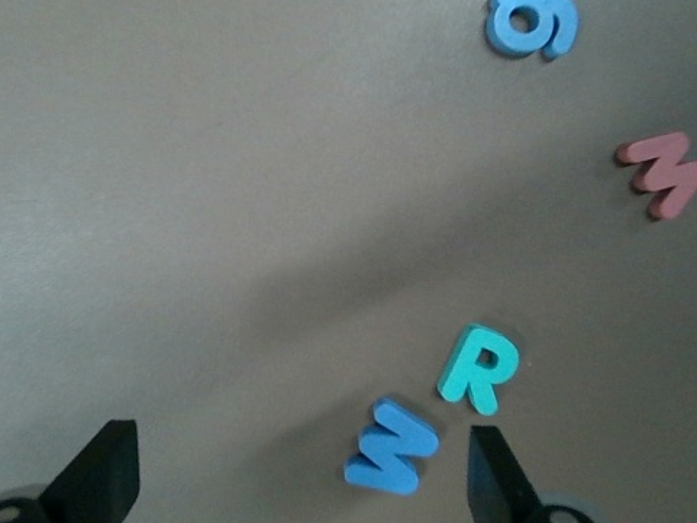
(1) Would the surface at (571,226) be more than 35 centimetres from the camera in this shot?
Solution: no
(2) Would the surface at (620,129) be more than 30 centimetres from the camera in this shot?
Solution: no
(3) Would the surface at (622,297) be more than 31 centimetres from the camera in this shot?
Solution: no
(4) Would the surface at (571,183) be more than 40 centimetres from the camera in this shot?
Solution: no
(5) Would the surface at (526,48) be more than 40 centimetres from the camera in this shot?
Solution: no
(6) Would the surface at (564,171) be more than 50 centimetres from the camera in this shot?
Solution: no
